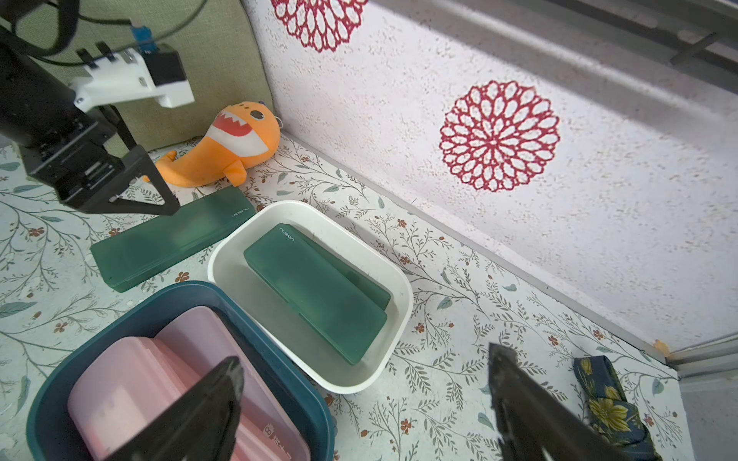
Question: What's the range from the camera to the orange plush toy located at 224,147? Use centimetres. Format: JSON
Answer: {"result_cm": 43.2}

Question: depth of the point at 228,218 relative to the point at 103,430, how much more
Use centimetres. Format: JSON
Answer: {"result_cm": 18.3}

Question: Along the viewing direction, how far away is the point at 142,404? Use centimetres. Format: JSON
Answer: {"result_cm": 23.5}

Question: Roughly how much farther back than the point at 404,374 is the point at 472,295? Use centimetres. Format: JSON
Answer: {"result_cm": 8.8}

